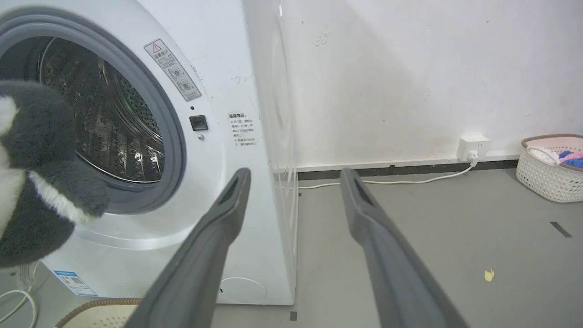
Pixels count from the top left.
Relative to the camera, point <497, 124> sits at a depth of 32.5 in.
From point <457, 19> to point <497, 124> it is 17.1 in.
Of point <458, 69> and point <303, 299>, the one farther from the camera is point <458, 69>.
